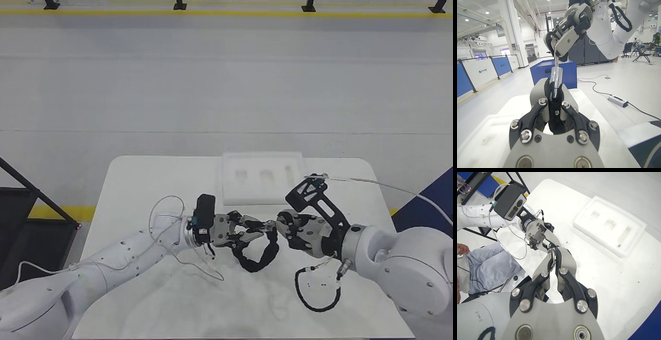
What depth would a depth sensor at the camera report for the surface at (519, 109)? Use a full sentence.
In this image, the depth of the surface at (519, 109) is roughly 48.6 centimetres.
I want the one farther from the camera, the surface at (522, 26) or the lock at (556, 76). Use a full sentence.
Of the surface at (522, 26) and the lock at (556, 76), the one sitting further away is the surface at (522, 26).
What's the camera's distance to the key at (557, 61)? Use a full sentence.
The distance between the lens and the key at (557, 61) is 13.3 centimetres.
How far away from the viewer does the surface at (612, 125) sit? Use a full sentence.
The surface at (612, 125) appears at a camera distance of 90.6 centimetres.
Give the depth of the surface at (481, 63) relative to the camera. Use a full sentence.
The surface at (481, 63) appears at a camera distance of 299.2 centimetres.
What's the distance to the surface at (477, 95) from the camera position? Use a full sentence.
The surface at (477, 95) is at a depth of 229.8 centimetres.
